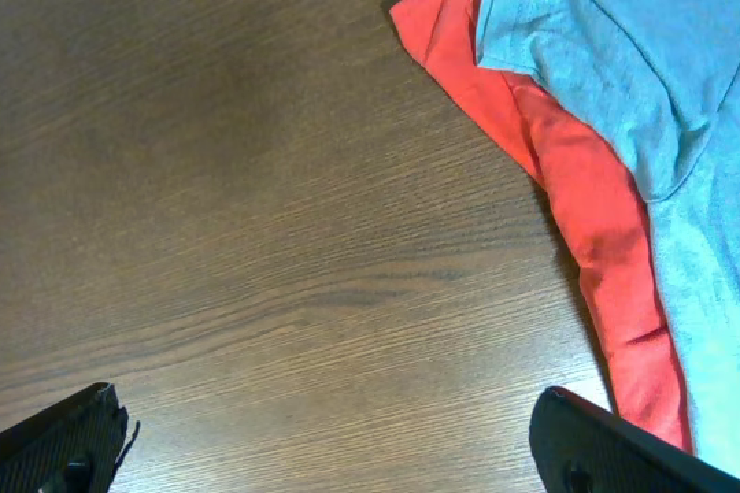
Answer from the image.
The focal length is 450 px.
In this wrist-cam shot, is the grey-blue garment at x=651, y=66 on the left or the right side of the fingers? right
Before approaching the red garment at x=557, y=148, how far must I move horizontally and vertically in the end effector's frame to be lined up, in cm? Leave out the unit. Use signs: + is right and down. [+11.6, -2.2]
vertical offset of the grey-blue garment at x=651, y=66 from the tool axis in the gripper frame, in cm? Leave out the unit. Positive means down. -6.2
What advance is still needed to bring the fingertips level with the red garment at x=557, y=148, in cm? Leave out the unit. 15.4
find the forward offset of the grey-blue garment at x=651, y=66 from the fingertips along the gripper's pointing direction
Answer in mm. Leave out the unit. 153
